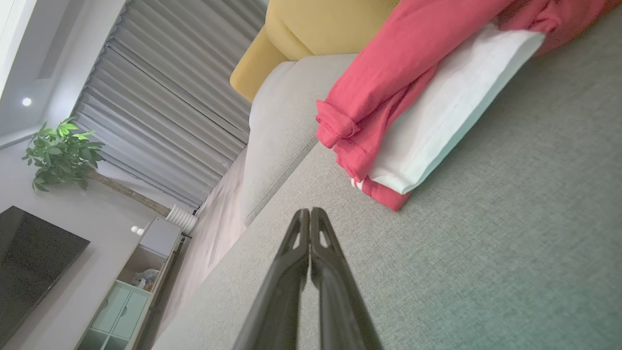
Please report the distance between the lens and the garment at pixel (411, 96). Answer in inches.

7.4 in

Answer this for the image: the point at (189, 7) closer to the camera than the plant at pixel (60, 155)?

No

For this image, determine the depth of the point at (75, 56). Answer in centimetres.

297.1 cm

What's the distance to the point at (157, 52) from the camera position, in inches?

123.6 in

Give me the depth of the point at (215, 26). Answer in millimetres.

3145 mm

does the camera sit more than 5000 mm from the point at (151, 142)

No

